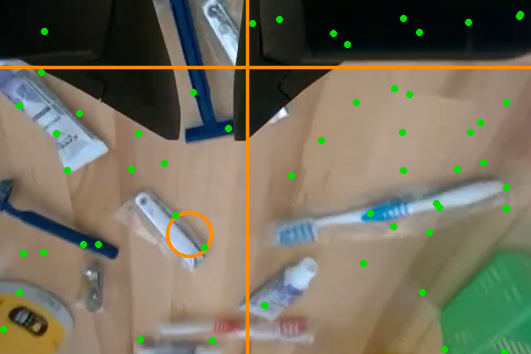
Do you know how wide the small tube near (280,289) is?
27 millimetres.

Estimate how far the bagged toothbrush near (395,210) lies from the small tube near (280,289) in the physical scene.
117 millimetres.

